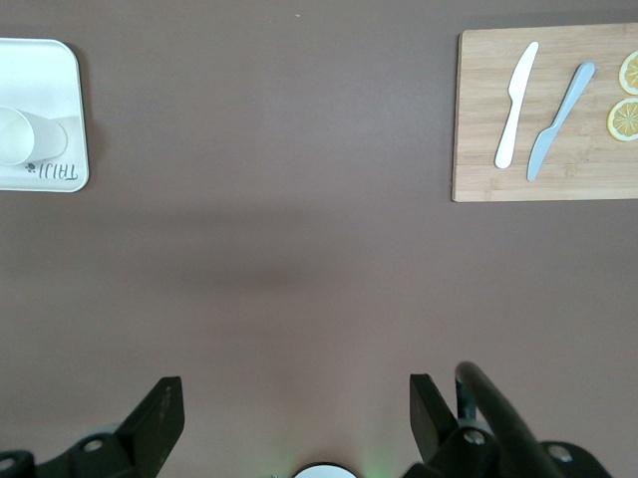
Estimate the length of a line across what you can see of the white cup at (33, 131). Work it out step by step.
Real size ≈ 6.3 cm
Edges: (33, 115), (33, 161)
Size in the image = 161 - 115 = 46 px
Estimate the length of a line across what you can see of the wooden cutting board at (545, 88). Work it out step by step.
Real size ≈ 24.0 cm
Edges: (545, 27), (545, 199)
Size in the image = 199 - 27 = 172 px
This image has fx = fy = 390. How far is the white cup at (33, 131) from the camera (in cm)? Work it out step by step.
Distance = focal length × real size / size in the image = 390 × 6.3 / 46 = 53.4 cm
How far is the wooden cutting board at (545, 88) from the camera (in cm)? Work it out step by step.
Distance = focal length × real size / size in the image = 390 × 24.0 / 172 = 54.4 cm
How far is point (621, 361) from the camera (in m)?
0.639
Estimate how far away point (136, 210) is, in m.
0.611
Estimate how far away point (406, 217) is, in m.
0.600
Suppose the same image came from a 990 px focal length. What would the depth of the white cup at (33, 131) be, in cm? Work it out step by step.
Distance = focal length × real size / size in the image = 990 × 6.3 / 46 = 135.6 cm
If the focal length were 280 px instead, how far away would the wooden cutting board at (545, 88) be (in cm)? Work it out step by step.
Distance = focal length × real size / size in the image = 280 × 24.0 / 172 = 39.1 cm
